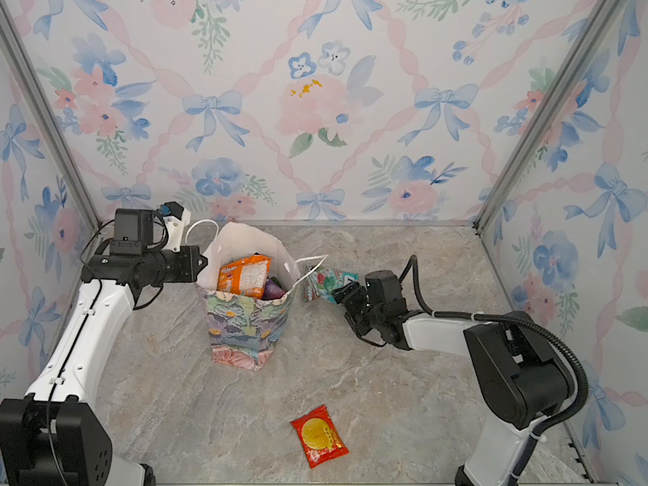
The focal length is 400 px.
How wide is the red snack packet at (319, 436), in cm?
8.4
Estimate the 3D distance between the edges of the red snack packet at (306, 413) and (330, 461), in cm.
10.0
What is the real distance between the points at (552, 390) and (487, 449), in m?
0.156
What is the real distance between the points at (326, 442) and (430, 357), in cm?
33.2
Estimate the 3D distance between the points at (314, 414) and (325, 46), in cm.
80.3
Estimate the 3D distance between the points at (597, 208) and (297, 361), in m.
0.714
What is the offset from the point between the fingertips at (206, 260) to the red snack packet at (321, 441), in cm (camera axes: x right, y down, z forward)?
23.4, 36.8, 0.0
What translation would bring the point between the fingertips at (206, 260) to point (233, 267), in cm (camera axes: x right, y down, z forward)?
5.0, 1.5, 7.7
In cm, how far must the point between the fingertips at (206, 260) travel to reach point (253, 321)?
15.8
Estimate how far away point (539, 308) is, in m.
1.023
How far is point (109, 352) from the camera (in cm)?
51.9
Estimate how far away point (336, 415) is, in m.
0.873
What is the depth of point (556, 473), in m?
0.802
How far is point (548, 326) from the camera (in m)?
0.991
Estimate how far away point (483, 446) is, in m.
0.614
